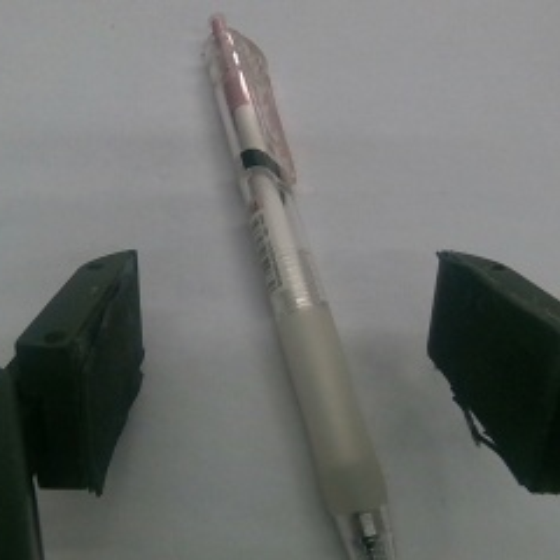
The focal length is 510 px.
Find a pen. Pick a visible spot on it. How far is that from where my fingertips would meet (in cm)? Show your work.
Where the fingertips would meet: at (281, 289), depth ≈ 11.2 cm
Pen: at (346, 465), depth ≈ 10.0 cm
Ahead = object depth − fingertip depth = 10.0 − 11.2 = -1.2 cm
Right of the fingertips ≈ 1.2 cm
Down from the fingertips ≈ 3.5 cm
Straight-line distance = √(ahead² + right² + down²) = √((-1.2)² + 1.2² + 3.5²) = 3.9 cm
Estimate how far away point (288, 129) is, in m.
0.147
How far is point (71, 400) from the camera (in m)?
0.064
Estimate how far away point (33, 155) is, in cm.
13.7
